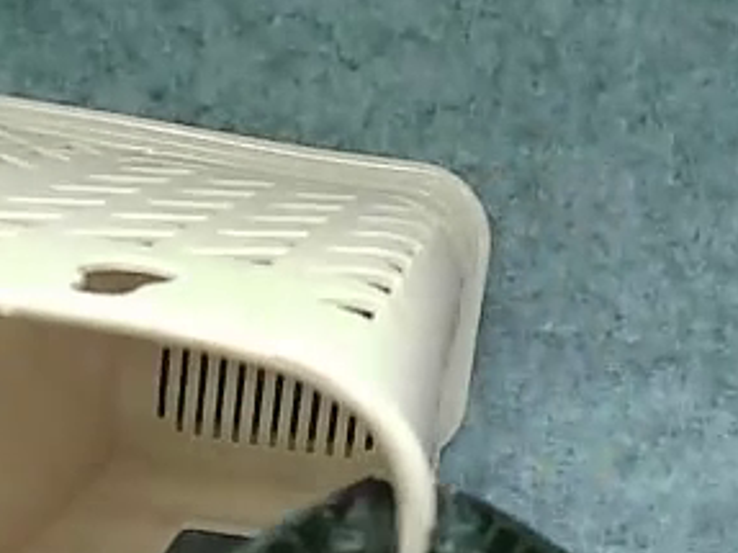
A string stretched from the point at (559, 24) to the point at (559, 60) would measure 0.9cm.
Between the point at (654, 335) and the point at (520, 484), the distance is 4.9cm.
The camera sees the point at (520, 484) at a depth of 27.4cm.
